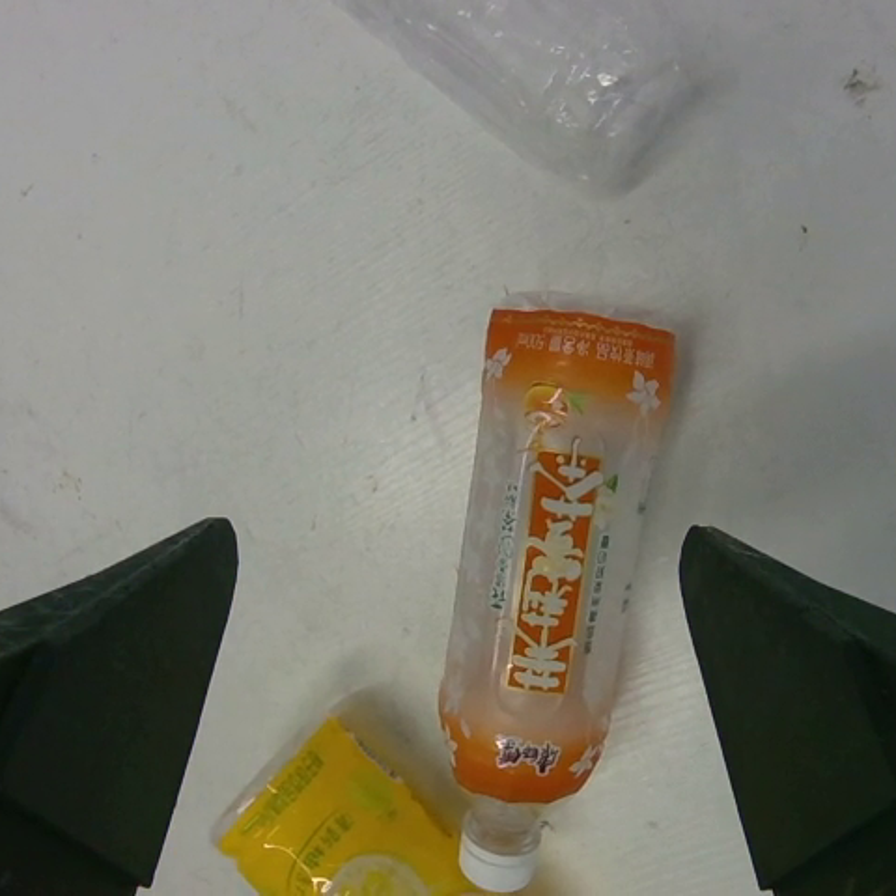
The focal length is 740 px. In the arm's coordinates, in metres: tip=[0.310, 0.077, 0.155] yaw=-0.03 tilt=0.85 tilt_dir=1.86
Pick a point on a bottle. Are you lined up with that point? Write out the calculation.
Bottle: at (577, 383)
Going straight down, the gripper lands at: (558, 485)
Error right in the image ~ 0.006 m
Error up in the image ~ 0.032 m
Image right, in the arm's axes = (cos(yaw), sin(yaw)) = (cos(-0.03), sin(-0.03)) = (1.000, -0.030)
Image up, in the arm's axes = (-sin(yaw), cos(yaw)) = (0.030, 1.000)
Move = error right * image right + error up * image up = 0.006 * (1.000, -0.030) + 0.032 * (0.030, 1.000) = (0.007, 0.032) m
Target = tip + move = (0.310, 0.077) + (0.007, 0.032) = (0.317, 0.109) m
Length of the move = sqrt(0.007**2 + 0.032**2) = 0.033 m
Lined up (within 0.02 m)? 0.033 >= 0.02, so no
